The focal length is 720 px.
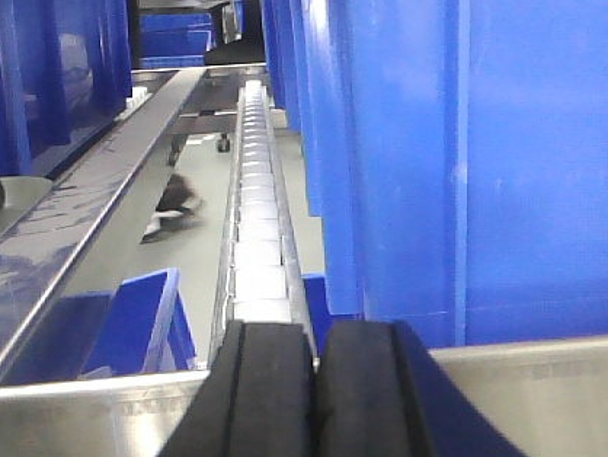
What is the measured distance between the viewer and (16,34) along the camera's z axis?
0.43 metres

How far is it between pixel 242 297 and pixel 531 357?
12.8cm

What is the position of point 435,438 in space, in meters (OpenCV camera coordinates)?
(0.015, 0.023, 0.081)

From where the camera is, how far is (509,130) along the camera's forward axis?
206mm

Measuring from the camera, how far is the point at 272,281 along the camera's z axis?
307 millimetres

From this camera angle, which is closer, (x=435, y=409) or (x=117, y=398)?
(x=435, y=409)

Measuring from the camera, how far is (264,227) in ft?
1.25

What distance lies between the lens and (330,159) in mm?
265

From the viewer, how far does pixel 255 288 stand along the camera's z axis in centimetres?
30.0

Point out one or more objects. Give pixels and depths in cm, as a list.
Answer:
- roller track (258, 221): 39.4 cm

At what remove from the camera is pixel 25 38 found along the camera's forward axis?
45.1cm

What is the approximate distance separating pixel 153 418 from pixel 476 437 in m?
0.12

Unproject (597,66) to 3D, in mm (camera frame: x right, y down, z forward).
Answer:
(82, -46, 199)

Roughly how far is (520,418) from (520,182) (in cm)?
6.7

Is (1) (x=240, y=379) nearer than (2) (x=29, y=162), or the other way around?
(1) (x=240, y=379)

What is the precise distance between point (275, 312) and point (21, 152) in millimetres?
240

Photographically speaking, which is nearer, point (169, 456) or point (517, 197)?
point (169, 456)

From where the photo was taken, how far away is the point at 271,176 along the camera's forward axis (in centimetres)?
50.2
